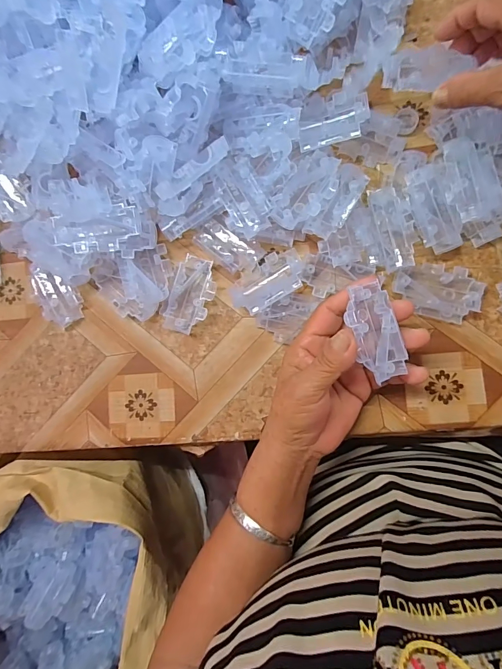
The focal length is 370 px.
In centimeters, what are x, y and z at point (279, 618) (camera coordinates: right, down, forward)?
(1.7, 15.4, 21.2)

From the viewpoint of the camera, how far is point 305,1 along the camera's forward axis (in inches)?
10.78

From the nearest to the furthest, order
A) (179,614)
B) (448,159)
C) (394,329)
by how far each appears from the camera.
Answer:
1. (394,329)
2. (448,159)
3. (179,614)

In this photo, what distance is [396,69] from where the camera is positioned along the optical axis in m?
0.26

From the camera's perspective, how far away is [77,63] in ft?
0.88

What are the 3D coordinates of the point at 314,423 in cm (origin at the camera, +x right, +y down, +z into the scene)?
(4.6, 6.2, 26.5)

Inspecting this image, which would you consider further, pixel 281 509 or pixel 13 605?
pixel 13 605

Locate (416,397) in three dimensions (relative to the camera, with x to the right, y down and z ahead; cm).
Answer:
(14.0, 5.2, 30.6)

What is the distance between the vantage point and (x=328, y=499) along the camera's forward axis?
0.33m

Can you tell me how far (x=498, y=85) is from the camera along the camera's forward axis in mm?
216

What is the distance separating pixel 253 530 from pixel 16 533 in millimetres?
392

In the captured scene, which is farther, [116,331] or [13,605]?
[13,605]

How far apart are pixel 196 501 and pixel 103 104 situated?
49.3 centimetres

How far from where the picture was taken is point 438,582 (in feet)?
0.64

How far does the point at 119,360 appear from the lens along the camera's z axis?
0.36 metres

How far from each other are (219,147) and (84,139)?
0.12m

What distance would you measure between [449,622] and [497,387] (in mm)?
182

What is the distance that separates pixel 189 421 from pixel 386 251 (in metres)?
0.22

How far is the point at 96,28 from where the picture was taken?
10.40 inches

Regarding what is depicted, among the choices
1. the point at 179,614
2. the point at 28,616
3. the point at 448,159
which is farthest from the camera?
the point at 28,616

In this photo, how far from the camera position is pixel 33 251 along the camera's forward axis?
34.8 cm

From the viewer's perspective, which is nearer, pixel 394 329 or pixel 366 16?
pixel 394 329

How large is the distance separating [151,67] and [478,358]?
0.34m
